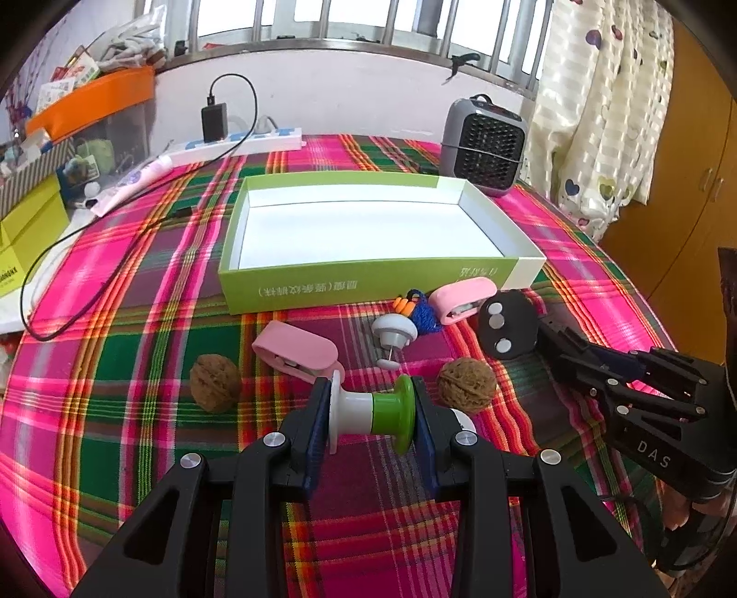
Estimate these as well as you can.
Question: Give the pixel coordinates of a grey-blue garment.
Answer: Not in view

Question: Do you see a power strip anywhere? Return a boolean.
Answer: True

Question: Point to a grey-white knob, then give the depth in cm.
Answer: (394, 334), 15.0 cm

